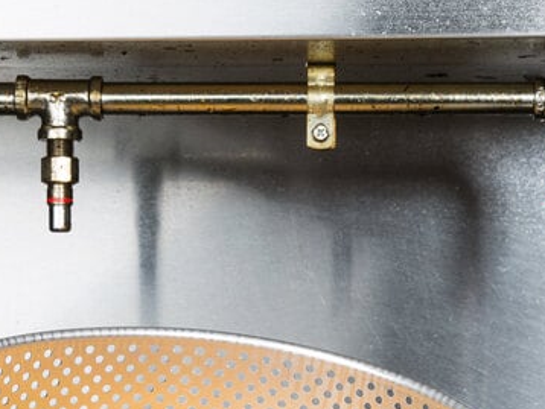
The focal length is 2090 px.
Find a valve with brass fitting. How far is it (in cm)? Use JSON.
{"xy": [60, 136], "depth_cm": 110.4}
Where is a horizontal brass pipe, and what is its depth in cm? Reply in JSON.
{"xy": [300, 98], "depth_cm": 108.5}
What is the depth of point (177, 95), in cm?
109.8
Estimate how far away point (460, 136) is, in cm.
123.9
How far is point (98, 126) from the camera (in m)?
1.235
